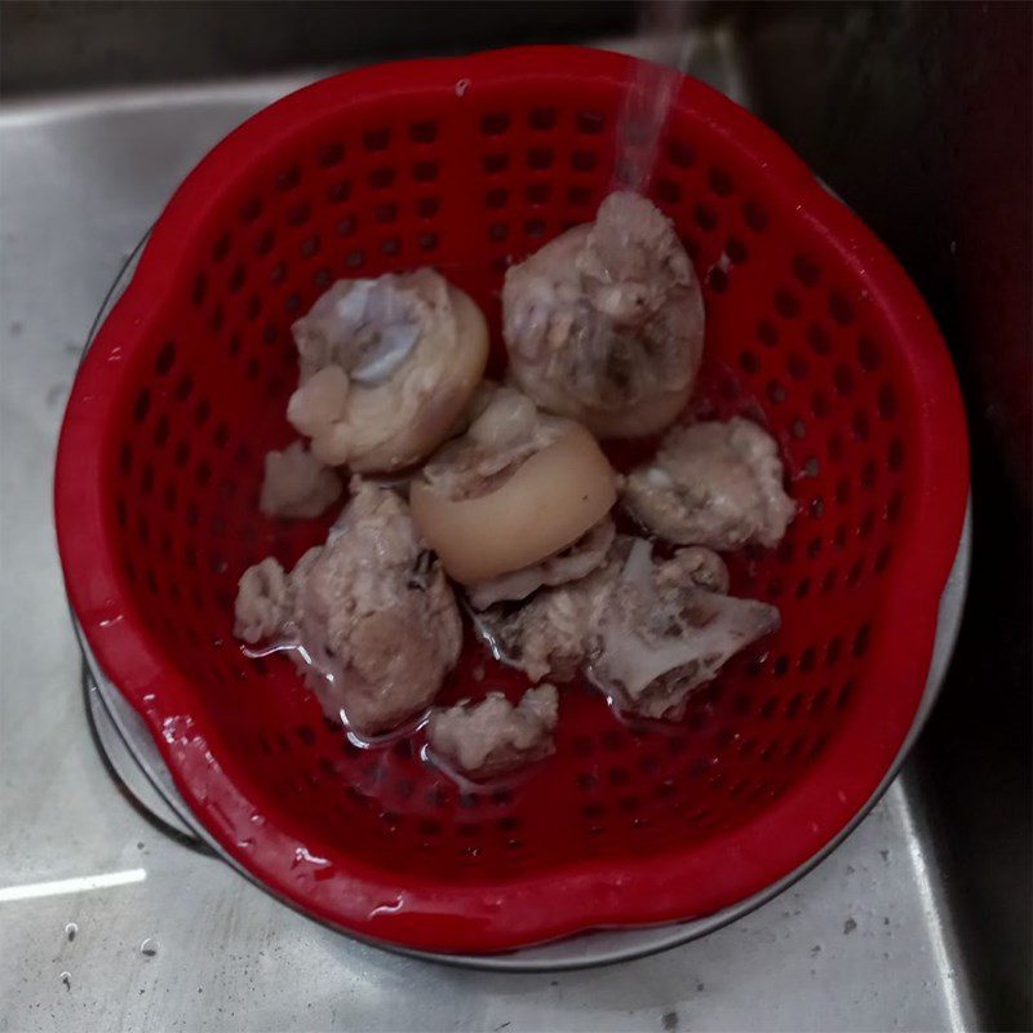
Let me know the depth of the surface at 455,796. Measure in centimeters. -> It's roughly 47.7 centimeters from the lens.
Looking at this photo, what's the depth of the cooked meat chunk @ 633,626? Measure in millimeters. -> Approximately 475 millimeters.
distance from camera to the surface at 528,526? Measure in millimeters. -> Maybe 451 millimeters.
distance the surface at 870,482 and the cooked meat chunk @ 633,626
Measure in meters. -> Around 0.078 meters, point to point.
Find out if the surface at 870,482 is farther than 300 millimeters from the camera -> Yes.
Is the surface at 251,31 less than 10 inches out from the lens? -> No.
